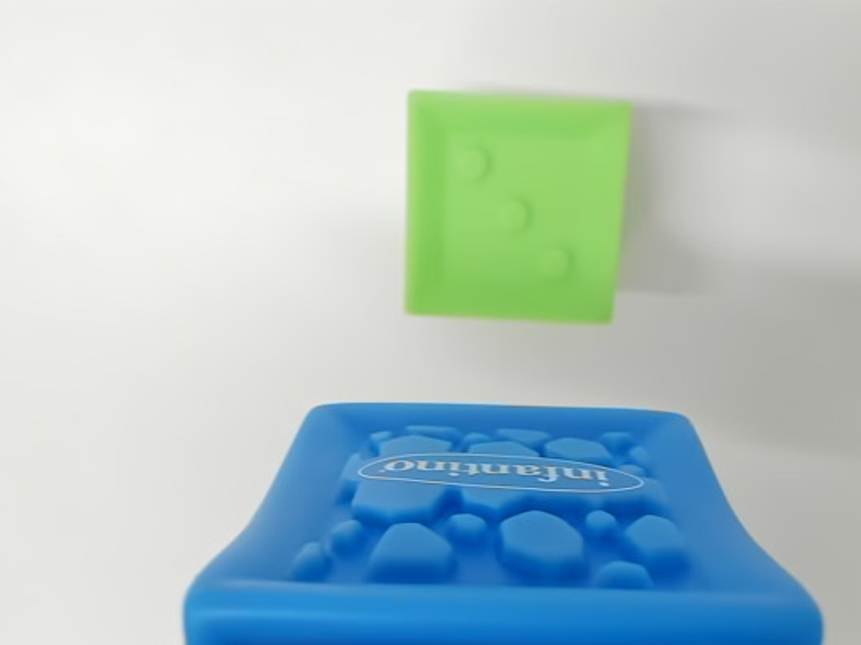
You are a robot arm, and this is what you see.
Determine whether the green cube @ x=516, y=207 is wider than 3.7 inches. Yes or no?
no
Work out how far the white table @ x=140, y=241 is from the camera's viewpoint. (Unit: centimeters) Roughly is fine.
25 centimeters
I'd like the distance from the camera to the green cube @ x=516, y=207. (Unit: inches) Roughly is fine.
8 inches
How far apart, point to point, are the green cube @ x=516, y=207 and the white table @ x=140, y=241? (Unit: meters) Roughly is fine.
0.13 meters
